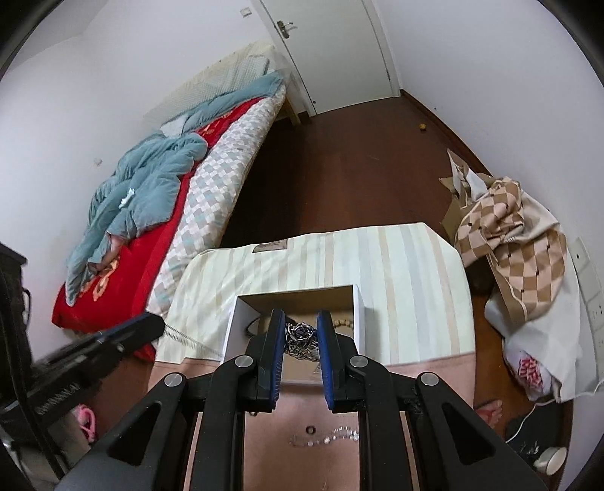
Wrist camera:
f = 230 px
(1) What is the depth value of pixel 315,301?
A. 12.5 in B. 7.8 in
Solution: A
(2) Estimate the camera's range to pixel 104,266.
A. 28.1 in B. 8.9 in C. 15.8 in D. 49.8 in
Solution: A
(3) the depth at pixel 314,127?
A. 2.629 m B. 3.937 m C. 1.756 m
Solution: C
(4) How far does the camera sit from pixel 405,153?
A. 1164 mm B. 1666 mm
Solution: A
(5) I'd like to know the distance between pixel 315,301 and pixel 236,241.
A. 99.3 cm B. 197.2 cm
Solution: A
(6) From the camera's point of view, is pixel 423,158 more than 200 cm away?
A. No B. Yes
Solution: A
